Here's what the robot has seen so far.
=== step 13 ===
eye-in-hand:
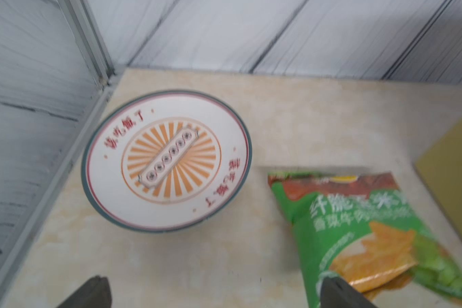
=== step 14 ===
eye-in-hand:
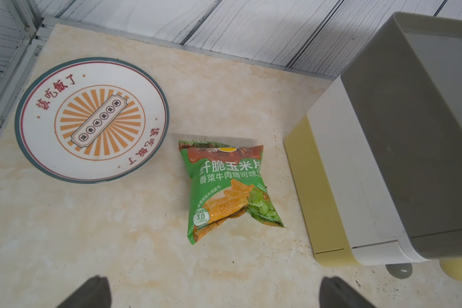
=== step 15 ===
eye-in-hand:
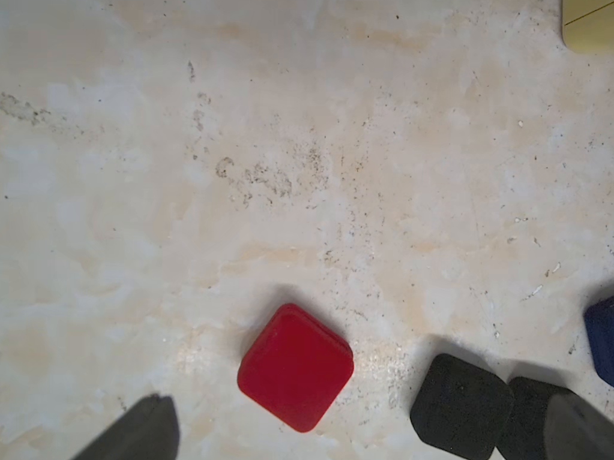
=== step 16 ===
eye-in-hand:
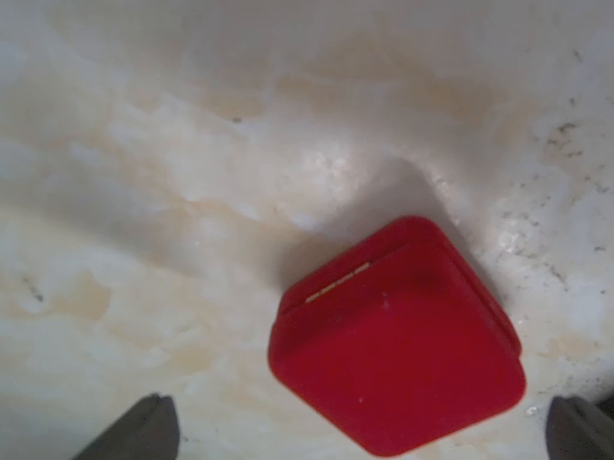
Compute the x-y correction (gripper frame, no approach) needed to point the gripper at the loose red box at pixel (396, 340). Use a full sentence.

In the wrist camera view, aligning the jaws with the loose red box at pixel (396, 340) takes a move of 0.5 inches to the right and 0.4 inches up.

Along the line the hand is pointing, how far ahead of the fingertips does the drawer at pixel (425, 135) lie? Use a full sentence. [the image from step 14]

Moving straight along its axis, the tool tip reaches the level of the drawer at pixel (425, 135) after 4.3 inches.

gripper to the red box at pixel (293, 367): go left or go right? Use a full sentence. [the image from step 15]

The lateral correction needed for the red box at pixel (293, 367) is to the left.

